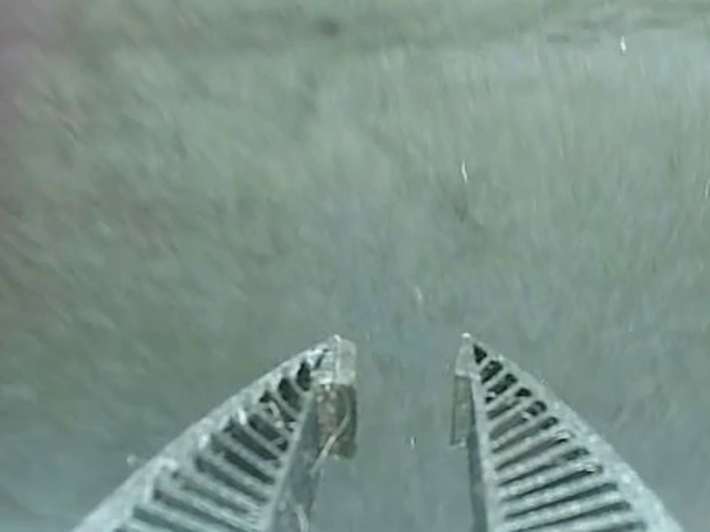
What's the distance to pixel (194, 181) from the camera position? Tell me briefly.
Around 19.9 centimeters.
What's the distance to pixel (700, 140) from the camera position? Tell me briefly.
Around 22.6 centimeters.
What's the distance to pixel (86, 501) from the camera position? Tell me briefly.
Around 17.6 centimeters.
